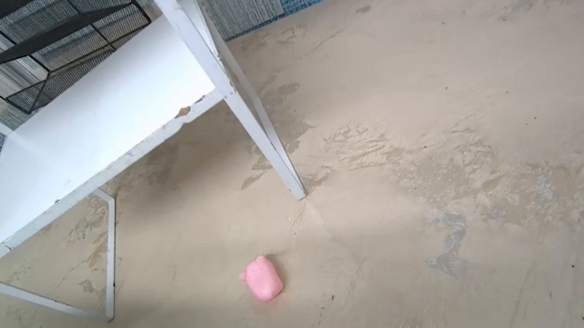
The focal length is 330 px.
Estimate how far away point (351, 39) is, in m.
0.47
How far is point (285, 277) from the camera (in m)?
0.33
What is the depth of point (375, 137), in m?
0.37
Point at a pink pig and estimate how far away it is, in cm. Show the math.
Pixel: (262, 276)
Edge pixels: (249, 264), (277, 294)
Span in the image = sqrt((277 - 249)^2 + (294 - 264)^2) = 41 px
True span: about 3.9 cm
Distance = focal length * true span / span in the image = 330 * 3.9 / 41 = 31.4 cm
